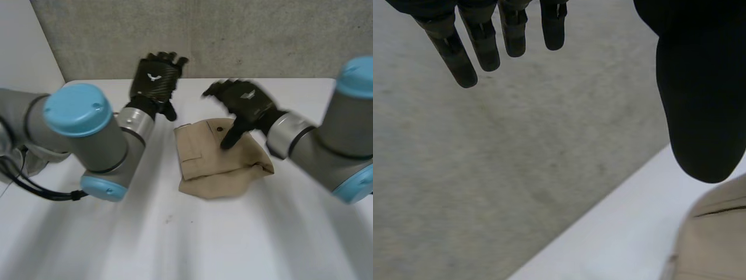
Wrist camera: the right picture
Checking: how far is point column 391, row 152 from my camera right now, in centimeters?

Approx. 50 centimeters.

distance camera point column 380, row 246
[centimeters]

Approx. 47 centimeters.

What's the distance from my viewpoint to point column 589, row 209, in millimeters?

Approx. 634 millimeters.

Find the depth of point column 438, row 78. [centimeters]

Approx. 56 centimeters.

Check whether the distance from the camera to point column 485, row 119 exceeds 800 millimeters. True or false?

False.

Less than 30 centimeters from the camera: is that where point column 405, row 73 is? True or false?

False.

